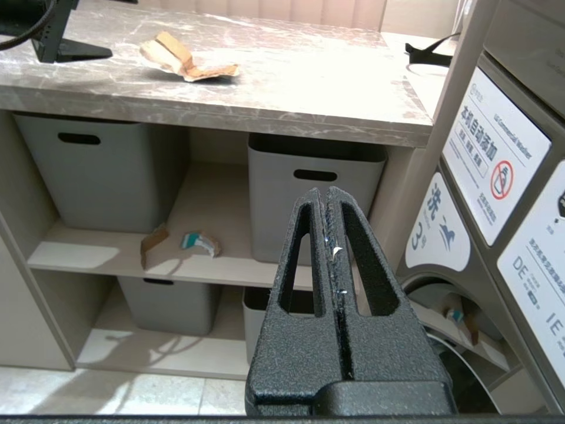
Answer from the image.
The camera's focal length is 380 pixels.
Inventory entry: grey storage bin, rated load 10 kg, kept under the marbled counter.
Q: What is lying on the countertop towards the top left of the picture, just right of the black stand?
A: It is a crumpled, torn piece of brown paper or cardboard.
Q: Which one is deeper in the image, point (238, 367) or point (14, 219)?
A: point (238, 367)
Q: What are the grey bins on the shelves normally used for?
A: Storing things
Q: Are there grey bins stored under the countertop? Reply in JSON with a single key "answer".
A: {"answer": "yes"}
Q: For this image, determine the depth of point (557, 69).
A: 25.3 cm
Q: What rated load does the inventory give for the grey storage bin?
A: 10 kg
